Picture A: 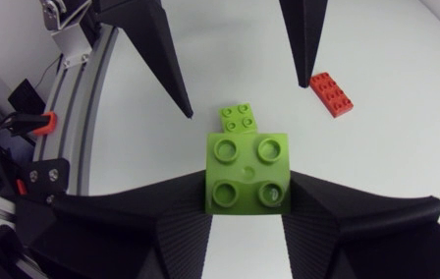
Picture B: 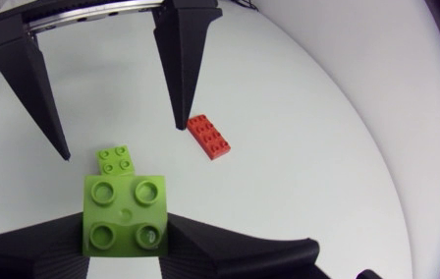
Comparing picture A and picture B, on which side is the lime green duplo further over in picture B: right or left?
Left
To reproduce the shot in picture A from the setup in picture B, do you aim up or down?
Down
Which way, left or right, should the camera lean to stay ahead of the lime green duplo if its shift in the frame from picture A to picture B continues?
Left
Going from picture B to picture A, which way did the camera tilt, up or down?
Down
